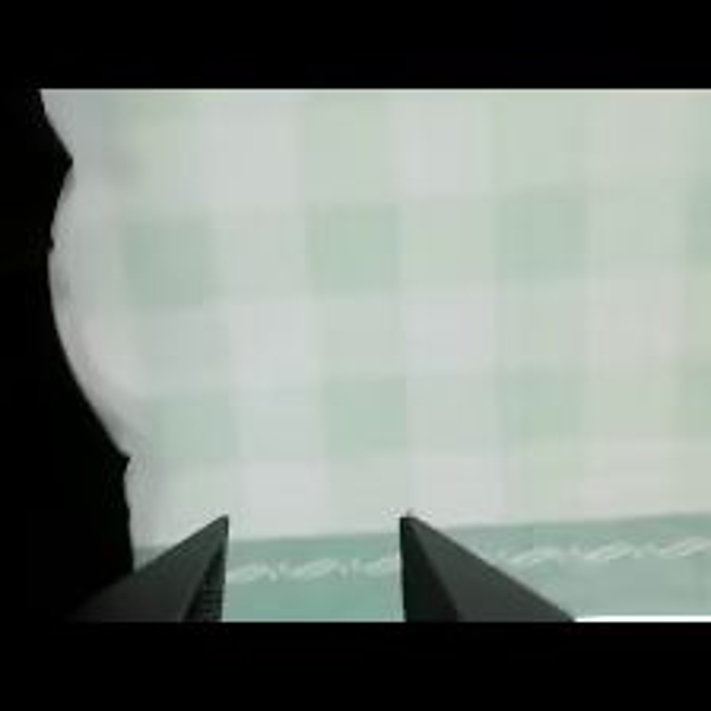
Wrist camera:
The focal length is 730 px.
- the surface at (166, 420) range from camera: 0.345 m
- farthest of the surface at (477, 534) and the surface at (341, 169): The surface at (477, 534)
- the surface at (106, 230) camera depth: 0.320 m
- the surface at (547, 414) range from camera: 0.348 m
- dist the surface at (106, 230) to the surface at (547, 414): 0.221 m
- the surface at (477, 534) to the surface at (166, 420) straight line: 0.165 m
